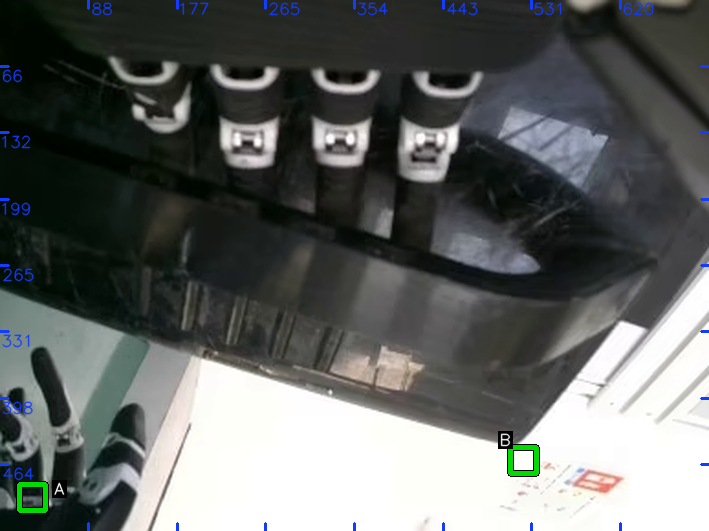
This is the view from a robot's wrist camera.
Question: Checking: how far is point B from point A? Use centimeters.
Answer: 99.0

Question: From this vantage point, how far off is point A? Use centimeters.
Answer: 26.5

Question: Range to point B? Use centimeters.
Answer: 114.1

